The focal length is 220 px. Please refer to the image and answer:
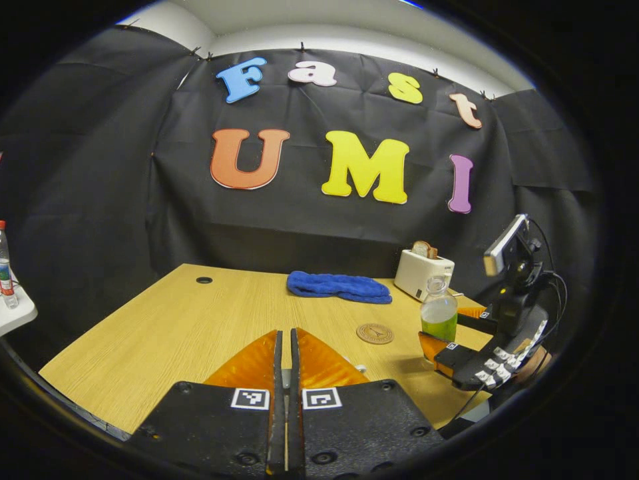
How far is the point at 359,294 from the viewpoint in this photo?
0.618m

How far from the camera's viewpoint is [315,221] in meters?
0.758

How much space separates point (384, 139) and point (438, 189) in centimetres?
32.1

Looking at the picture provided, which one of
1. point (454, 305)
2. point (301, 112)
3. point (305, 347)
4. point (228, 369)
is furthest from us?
point (301, 112)

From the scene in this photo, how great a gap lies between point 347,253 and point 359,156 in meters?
0.419

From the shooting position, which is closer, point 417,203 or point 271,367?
point 271,367

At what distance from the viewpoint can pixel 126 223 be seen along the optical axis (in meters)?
0.534

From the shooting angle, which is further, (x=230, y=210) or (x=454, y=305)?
(x=230, y=210)

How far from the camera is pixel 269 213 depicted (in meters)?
0.739

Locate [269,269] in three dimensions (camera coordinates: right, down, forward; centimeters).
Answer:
(-18.4, 12.2, 76.3)

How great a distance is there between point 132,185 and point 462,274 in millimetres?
1461

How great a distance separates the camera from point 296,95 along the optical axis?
716 mm

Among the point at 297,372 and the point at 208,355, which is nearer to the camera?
the point at 297,372

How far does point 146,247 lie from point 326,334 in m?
0.764

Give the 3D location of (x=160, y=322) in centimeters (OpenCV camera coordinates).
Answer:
(-31.8, 19.3, 31.3)

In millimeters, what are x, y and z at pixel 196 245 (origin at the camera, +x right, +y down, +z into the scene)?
(-466, 23, 714)

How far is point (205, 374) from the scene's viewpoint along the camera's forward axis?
0.224 m

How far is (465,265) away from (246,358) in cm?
104.2

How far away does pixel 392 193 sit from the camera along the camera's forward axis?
0.773 meters

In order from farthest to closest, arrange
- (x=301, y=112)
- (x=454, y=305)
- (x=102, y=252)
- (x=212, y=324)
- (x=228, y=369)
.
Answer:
(x=301, y=112), (x=102, y=252), (x=212, y=324), (x=454, y=305), (x=228, y=369)

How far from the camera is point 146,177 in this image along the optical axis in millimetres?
597

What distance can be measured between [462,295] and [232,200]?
994 mm

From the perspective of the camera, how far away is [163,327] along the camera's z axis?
30.3 cm
